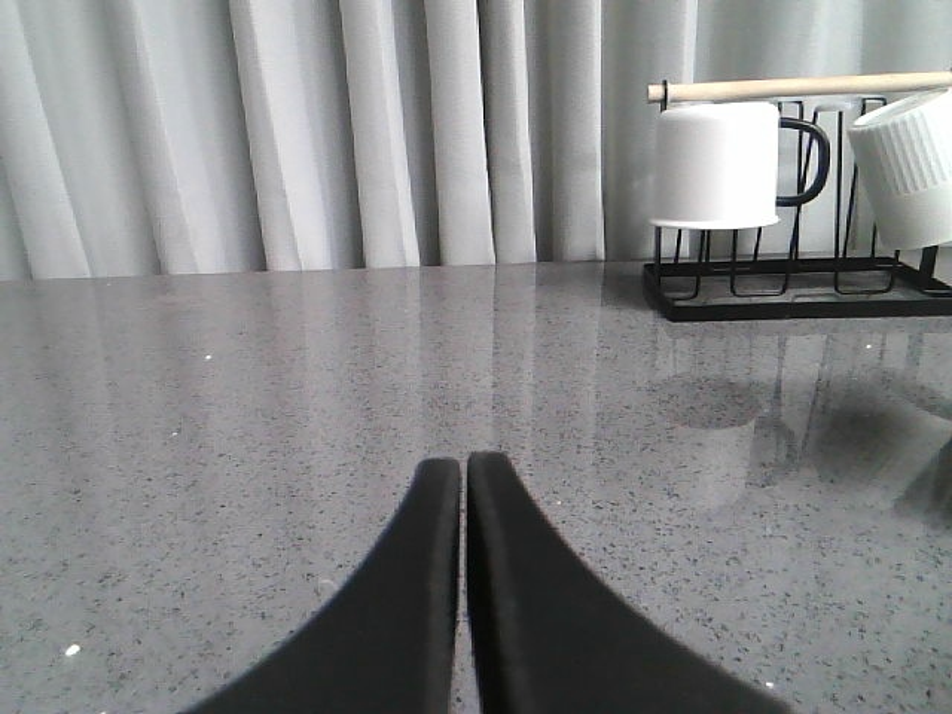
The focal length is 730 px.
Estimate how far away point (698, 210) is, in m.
0.54
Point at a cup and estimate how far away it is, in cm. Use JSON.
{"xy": [716, 149], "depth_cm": 52.0}
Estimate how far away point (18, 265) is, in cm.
78.1
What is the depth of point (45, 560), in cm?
32.4
